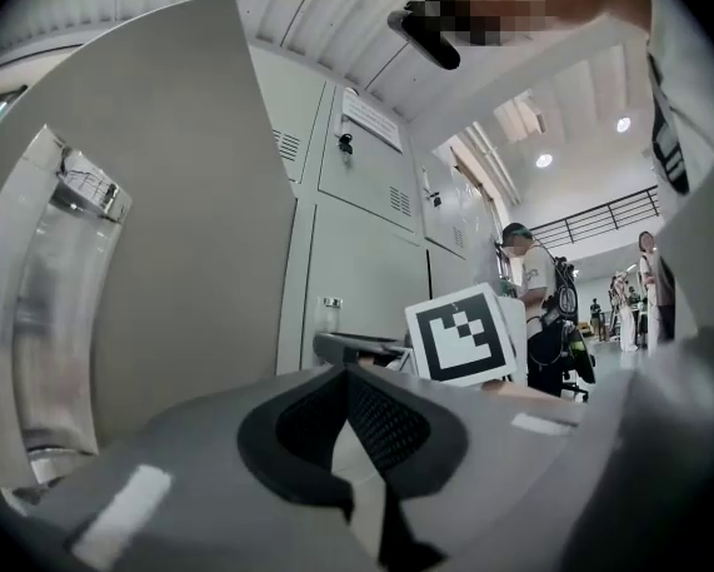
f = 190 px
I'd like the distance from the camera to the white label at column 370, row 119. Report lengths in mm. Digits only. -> 418
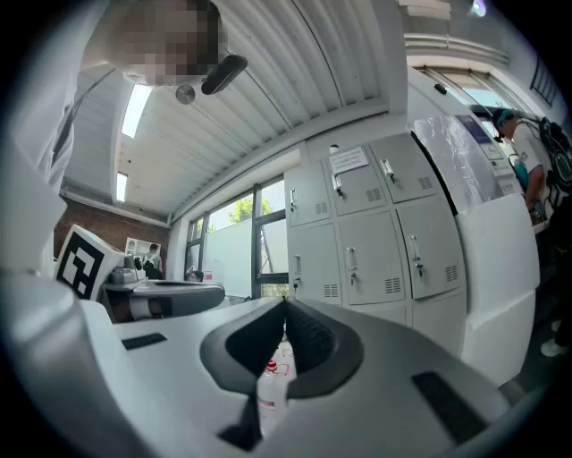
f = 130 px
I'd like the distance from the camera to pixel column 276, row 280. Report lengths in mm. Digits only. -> 1628
